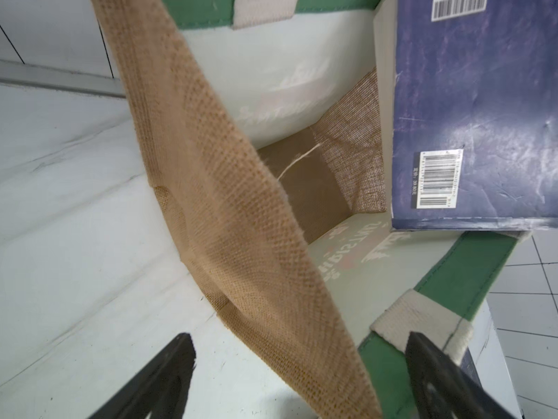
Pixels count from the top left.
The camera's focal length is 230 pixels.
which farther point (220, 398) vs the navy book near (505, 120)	point (220, 398)
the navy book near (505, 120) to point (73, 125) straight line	0.373m
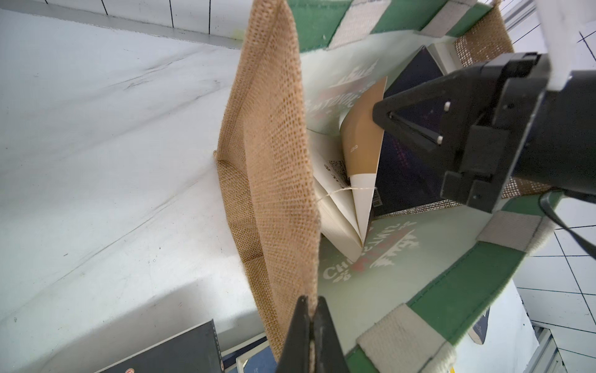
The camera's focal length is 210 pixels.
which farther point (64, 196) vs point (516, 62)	point (64, 196)
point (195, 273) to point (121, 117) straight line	0.196m
